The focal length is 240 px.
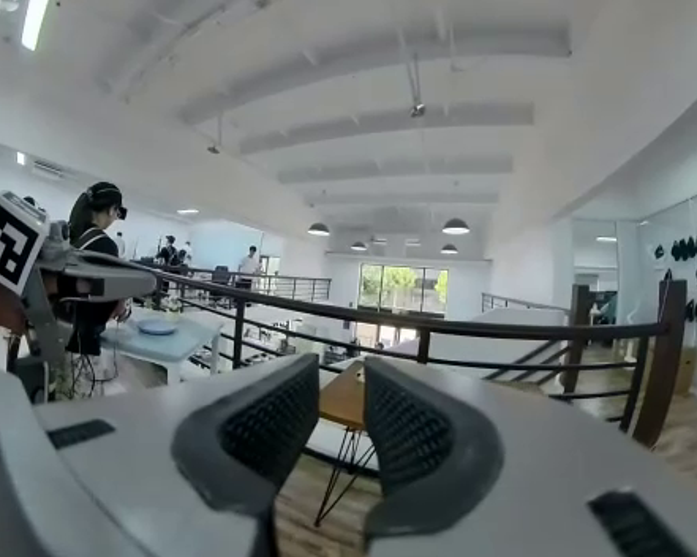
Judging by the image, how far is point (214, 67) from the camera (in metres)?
2.058

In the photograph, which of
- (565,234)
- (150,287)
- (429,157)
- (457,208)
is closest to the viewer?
(150,287)

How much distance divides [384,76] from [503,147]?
8.693ft

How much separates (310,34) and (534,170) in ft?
11.952

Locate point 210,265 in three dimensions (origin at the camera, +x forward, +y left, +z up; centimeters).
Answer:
(535.5, 333.5, 24.2)

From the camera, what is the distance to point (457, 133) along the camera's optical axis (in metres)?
3.311

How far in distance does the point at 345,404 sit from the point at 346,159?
15.953 ft

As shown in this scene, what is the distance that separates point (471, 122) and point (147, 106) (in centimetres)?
523.8

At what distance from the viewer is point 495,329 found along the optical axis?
1.184 meters

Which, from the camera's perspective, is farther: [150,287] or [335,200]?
[335,200]

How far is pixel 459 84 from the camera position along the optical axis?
2.266 metres

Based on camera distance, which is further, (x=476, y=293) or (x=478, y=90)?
(x=476, y=293)

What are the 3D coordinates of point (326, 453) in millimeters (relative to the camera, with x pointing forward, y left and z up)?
(1418, 138, -1137)

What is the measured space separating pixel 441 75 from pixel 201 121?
11.985 ft

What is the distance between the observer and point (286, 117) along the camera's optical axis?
132.62 inches

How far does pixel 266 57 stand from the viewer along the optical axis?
2.000m

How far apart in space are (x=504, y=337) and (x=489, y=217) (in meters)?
5.898

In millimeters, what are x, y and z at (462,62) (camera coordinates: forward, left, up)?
(1746, -1229, 2210)

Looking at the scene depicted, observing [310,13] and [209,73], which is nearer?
[310,13]

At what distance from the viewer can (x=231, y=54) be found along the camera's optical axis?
1.891 m

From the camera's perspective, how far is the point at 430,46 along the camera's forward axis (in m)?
1.690

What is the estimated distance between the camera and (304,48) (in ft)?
6.146

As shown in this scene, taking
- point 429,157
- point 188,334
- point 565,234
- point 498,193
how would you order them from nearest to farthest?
point 188,334, point 565,234, point 429,157, point 498,193
